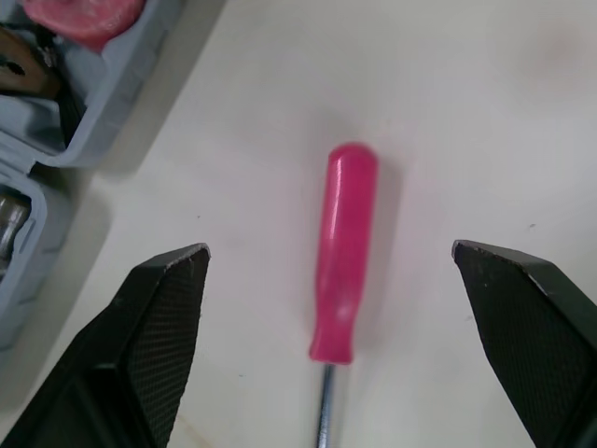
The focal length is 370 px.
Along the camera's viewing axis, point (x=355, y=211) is 14.6 cm out.
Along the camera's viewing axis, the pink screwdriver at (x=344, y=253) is 14.6 cm out.
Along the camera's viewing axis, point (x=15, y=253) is 15.4 cm out.
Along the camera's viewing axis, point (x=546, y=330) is 6.5 cm out.
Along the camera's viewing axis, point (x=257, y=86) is 15.7 cm out.
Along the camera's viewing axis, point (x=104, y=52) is 15.1 cm out.
